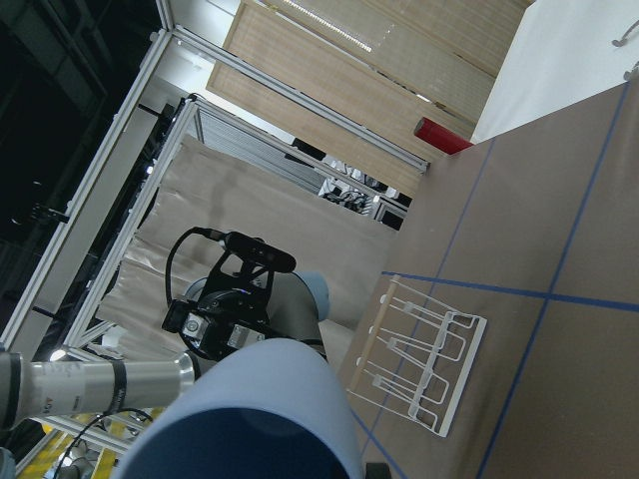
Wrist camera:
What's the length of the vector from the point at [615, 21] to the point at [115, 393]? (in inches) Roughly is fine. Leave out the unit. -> 47
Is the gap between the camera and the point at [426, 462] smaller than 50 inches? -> Yes
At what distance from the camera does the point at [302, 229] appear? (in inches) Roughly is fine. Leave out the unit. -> 69
